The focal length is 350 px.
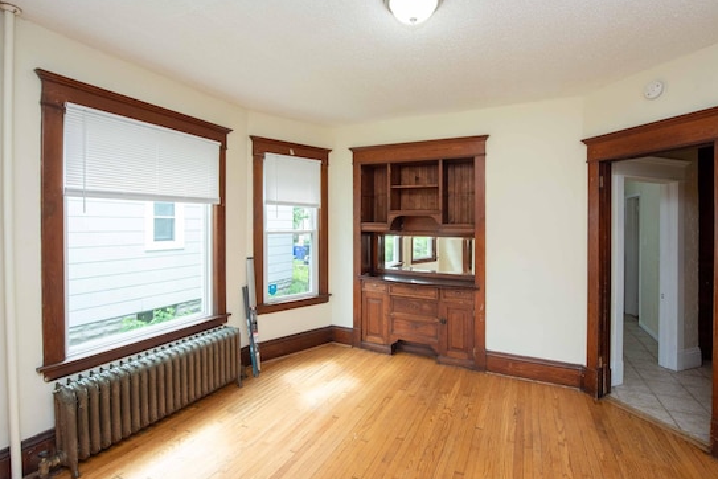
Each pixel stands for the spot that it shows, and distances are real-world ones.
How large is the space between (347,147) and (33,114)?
2.85m

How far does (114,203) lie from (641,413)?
4540mm

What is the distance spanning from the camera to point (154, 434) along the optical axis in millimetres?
2664

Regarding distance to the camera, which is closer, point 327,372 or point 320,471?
point 320,471

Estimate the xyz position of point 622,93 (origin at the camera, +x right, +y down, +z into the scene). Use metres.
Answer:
(2.19, -1.22, 2.73)

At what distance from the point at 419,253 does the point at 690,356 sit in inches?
122

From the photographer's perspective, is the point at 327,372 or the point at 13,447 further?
the point at 327,372

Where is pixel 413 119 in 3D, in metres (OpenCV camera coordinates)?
(0.64, -1.39, 3.92)

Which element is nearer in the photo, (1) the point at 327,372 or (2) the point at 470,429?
(2) the point at 470,429

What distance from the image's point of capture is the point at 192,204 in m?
3.31

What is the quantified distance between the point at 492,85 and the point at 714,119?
59.3 inches

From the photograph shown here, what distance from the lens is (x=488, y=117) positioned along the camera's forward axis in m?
3.53

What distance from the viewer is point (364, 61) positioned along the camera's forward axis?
2.52 meters

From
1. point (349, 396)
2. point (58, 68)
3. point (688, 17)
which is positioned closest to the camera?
point (688, 17)

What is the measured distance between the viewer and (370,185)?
14.6 feet

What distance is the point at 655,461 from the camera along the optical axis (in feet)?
7.35

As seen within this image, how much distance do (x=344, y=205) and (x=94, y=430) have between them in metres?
3.03

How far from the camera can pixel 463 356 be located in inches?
147

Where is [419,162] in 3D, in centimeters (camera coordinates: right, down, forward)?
(73, -92, 402)

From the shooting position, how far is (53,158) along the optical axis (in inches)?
90.9

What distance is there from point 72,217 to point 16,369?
986 millimetres

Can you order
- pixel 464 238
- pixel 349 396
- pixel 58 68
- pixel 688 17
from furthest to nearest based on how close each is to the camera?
pixel 464 238, pixel 349 396, pixel 58 68, pixel 688 17

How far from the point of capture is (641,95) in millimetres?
2580
